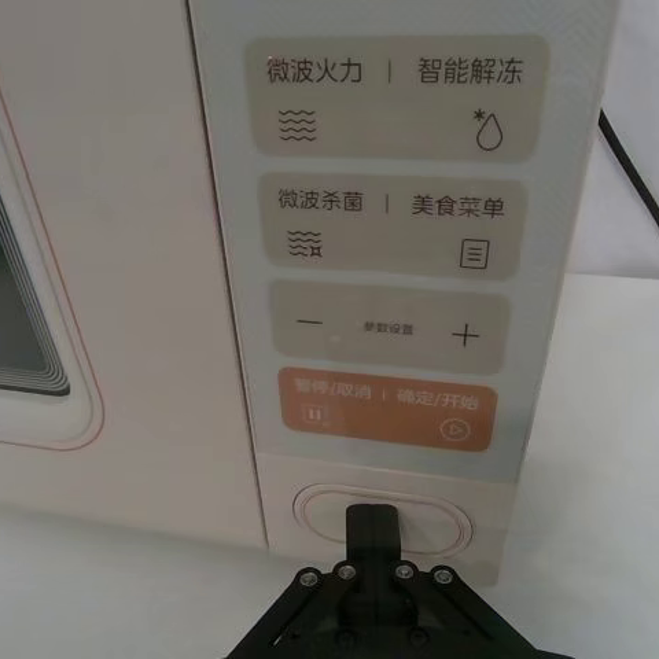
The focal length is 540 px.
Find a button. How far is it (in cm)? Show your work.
Position in the image: (437, 330)
Endpoints: (274, 320), (505, 335)
Size in pixels = sqrt((505 - 274)^2 + (335 - 320)^2) = 231 px
Physical size ≈ 5.9 cm
Depth = focal length * physical size / size in pixels = 540 * 5.9 / 231 = 13.8 cm
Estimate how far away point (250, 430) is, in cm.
16.6
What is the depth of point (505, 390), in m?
0.140
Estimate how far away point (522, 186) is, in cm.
11.3
